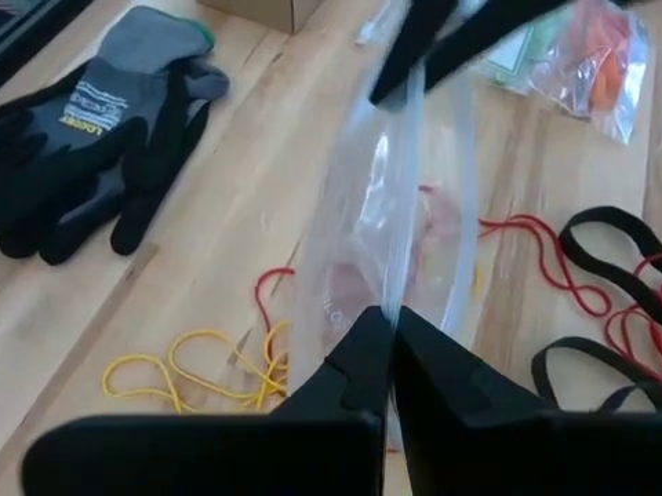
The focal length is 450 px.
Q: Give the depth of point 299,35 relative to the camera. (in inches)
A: approx. 15.6 inches
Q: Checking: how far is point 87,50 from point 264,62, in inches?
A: approx. 5.9 inches
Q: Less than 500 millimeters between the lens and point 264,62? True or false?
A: true
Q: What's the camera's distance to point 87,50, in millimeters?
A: approx. 385 millimeters
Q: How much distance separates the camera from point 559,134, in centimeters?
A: approx. 34.1 centimeters
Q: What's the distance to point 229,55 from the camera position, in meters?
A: approx. 0.382 meters
